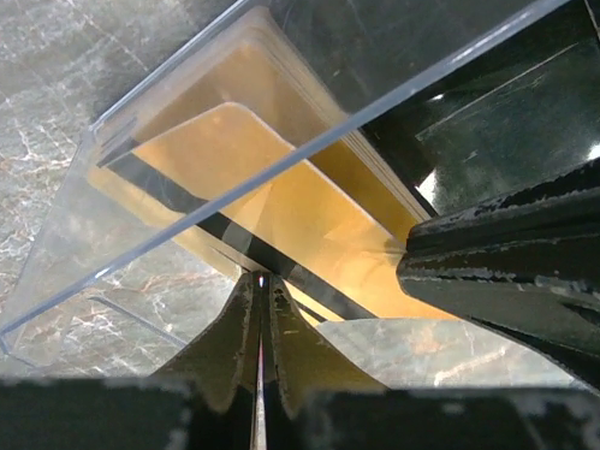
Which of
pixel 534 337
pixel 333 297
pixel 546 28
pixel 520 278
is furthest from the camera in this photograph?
pixel 333 297

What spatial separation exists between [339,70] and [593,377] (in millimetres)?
72

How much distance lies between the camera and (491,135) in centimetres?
14.1

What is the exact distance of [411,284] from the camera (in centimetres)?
10.3

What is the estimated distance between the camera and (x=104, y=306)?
0.19m

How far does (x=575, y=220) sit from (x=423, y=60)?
3.7 cm

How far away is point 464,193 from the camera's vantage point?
0.508ft

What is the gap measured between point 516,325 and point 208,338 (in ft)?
0.18

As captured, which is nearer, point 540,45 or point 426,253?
point 426,253

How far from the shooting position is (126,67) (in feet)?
0.40

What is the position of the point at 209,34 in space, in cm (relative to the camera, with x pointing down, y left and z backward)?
(-4.3, 2.0, -11.6)

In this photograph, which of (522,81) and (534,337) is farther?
(522,81)

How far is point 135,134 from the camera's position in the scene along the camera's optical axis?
12.4 centimetres

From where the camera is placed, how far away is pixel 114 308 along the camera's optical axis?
19.0 centimetres

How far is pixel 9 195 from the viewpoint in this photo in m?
0.15

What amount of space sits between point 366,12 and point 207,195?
1.88 inches

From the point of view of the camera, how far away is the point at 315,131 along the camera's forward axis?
97 millimetres

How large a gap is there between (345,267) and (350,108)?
2.51 inches

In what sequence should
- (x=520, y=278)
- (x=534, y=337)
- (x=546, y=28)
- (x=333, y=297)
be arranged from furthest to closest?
(x=333, y=297) → (x=546, y=28) → (x=534, y=337) → (x=520, y=278)

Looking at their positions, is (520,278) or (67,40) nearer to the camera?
(520,278)

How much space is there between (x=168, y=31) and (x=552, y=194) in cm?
8.5

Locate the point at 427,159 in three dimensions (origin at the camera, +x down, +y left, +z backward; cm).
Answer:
(-1.8, -3.5, -14.5)

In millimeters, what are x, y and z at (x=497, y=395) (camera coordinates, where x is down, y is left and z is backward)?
(11, -13, -34)
